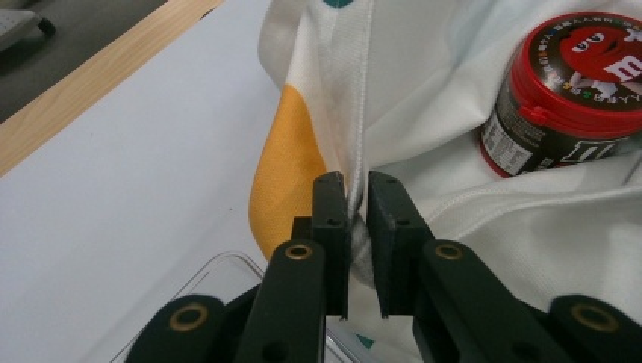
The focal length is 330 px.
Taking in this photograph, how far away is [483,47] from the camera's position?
192 millimetres

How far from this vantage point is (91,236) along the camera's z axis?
8.90 inches

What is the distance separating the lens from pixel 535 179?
0.171m

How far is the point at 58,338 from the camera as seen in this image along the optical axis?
0.197m

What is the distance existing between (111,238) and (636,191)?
0.304m

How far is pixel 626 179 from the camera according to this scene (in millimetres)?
165

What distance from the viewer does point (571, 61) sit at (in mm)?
145

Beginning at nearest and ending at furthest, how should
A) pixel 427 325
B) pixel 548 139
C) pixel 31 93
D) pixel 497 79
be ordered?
pixel 427 325
pixel 548 139
pixel 497 79
pixel 31 93

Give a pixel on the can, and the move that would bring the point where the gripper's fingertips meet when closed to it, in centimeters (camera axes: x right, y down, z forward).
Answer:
(568, 97), offset (9.6, -4.2, 2.6)

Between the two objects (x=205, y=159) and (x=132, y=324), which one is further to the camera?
(x=205, y=159)

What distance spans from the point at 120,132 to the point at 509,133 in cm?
28.1

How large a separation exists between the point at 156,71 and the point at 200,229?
16.6cm

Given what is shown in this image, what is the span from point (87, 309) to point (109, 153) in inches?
4.64

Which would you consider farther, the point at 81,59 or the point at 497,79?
the point at 81,59

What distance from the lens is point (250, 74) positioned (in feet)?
0.903

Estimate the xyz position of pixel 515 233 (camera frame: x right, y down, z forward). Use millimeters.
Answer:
(98, 27, 163)

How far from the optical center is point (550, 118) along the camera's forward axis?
0.484 feet

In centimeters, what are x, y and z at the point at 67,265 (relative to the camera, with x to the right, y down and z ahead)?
(-17.0, 5.7, 21.8)
